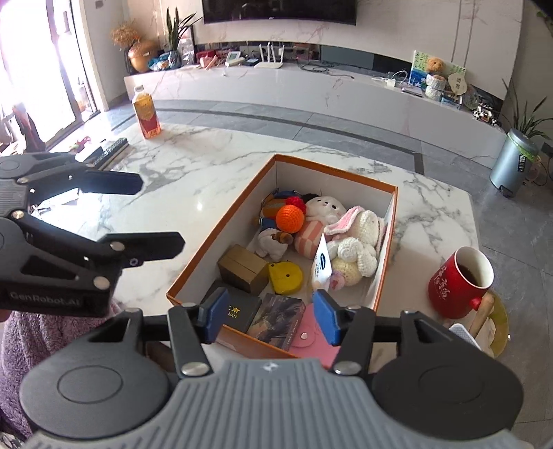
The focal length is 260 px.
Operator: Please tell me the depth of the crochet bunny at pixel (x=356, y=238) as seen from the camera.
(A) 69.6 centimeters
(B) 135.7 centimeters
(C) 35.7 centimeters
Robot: (C)
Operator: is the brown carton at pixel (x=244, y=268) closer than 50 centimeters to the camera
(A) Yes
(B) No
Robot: (A)
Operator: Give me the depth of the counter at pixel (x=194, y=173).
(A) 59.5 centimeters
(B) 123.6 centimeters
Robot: (A)
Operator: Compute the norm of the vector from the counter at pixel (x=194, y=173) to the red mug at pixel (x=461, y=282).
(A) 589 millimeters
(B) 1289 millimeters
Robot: (A)
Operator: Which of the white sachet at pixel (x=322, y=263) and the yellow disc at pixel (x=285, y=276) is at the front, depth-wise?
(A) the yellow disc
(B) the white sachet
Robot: (B)
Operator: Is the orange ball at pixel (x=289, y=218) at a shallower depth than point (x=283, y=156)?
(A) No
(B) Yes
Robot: (B)
